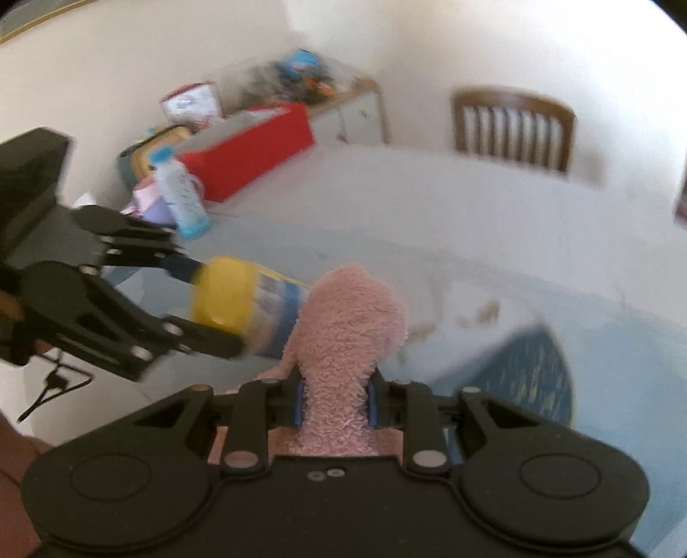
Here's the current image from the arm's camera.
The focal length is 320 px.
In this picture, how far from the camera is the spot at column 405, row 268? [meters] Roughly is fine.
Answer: 0.33
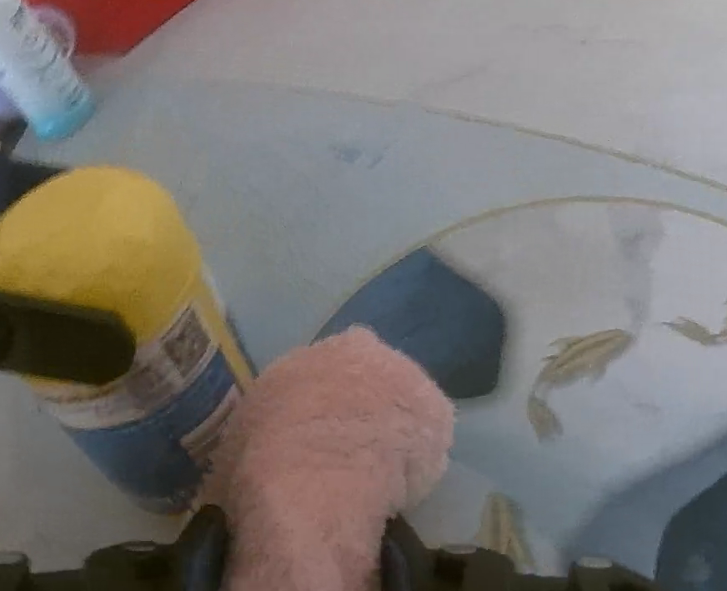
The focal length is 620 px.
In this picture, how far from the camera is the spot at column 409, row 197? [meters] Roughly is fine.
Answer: 0.27
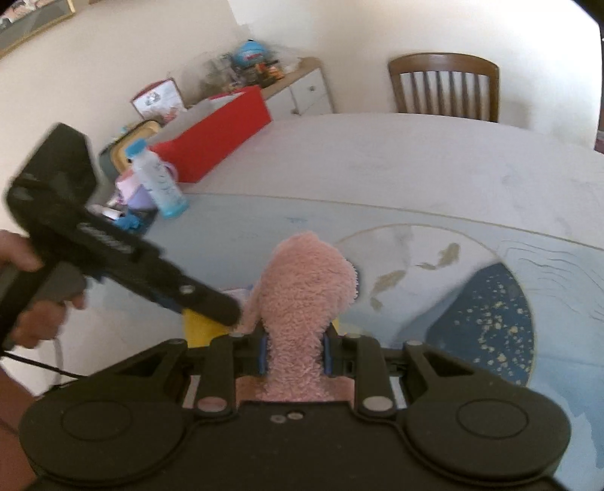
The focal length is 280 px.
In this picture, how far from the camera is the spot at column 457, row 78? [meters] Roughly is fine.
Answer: 0.78
